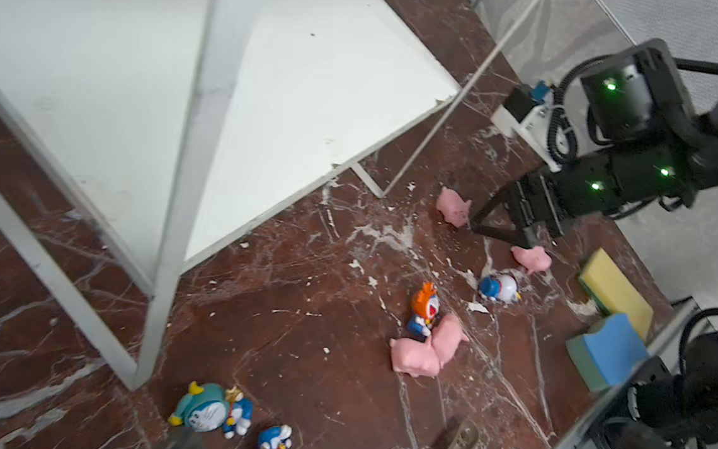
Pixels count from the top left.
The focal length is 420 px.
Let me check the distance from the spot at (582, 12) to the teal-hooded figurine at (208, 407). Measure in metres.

0.86 metres.

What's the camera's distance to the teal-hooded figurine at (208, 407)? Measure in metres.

0.30 metres.

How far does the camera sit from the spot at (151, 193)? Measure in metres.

0.21 metres.

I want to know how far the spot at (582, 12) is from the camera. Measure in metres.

0.76 metres.

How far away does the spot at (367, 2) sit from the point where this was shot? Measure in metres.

0.37 metres.

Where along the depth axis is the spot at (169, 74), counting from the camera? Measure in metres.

0.25 metres.

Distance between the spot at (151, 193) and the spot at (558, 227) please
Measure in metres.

0.35 metres.

